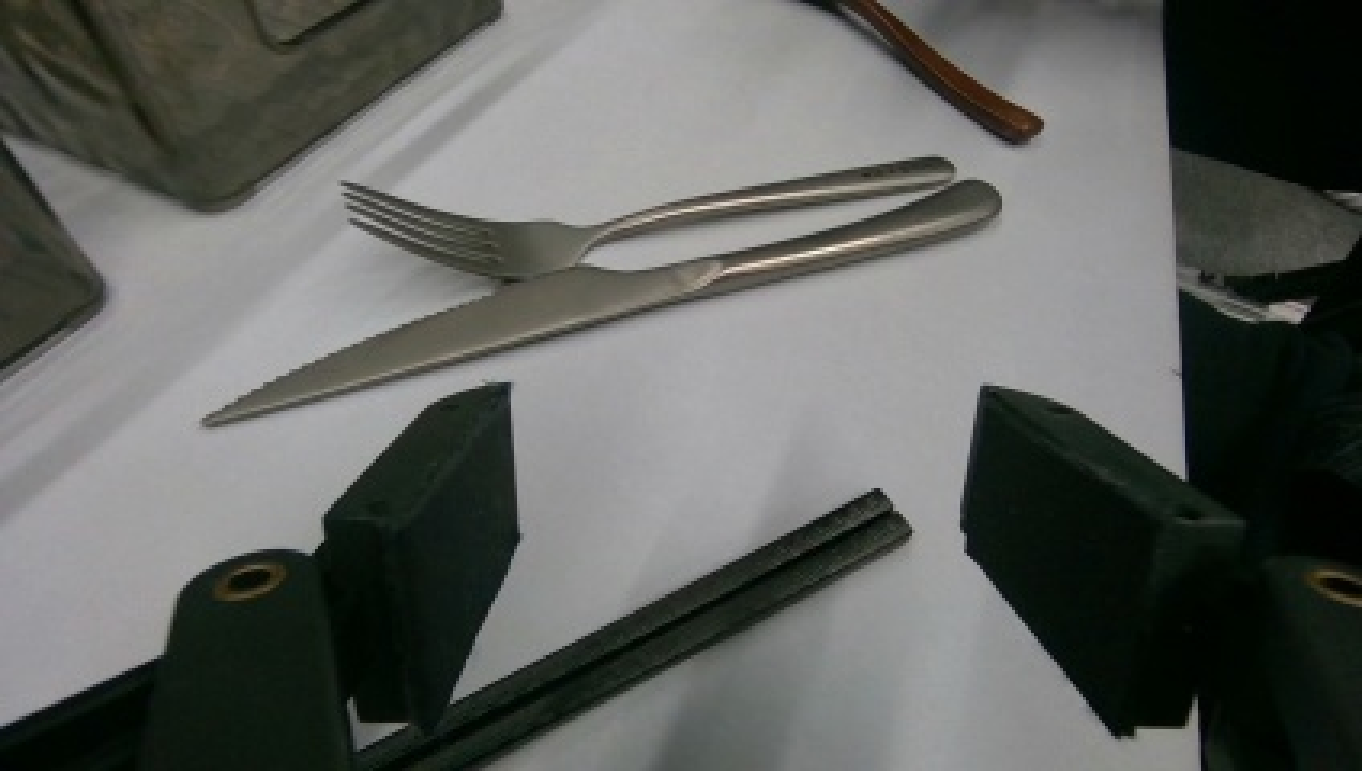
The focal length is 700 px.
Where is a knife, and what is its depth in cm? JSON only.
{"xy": [583, 297], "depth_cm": 18.6}
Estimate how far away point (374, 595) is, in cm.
6.7
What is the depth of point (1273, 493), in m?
0.266
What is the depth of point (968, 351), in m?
0.192
